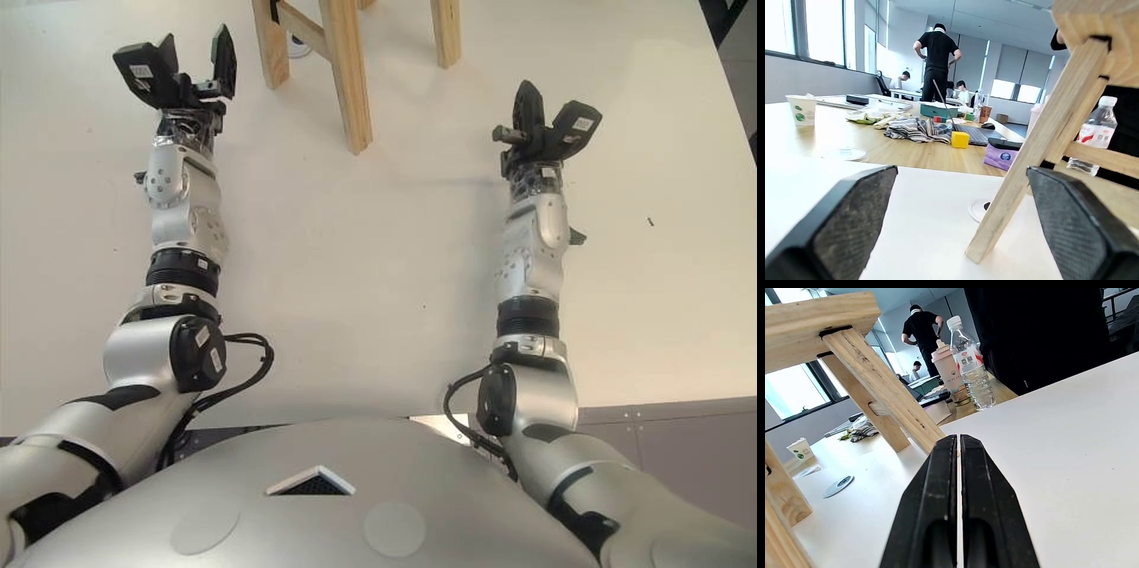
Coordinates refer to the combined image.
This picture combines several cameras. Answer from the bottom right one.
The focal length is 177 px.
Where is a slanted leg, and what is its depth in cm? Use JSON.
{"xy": [884, 393], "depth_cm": 21.9}
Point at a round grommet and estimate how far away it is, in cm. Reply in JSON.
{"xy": [838, 487], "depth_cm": 33.7}
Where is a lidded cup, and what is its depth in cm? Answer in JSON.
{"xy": [946, 366], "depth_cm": 55.1}
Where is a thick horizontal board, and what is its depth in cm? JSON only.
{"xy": [817, 320], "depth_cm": 18.3}
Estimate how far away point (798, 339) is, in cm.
19.1
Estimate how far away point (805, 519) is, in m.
0.275
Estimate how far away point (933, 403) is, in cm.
51.7
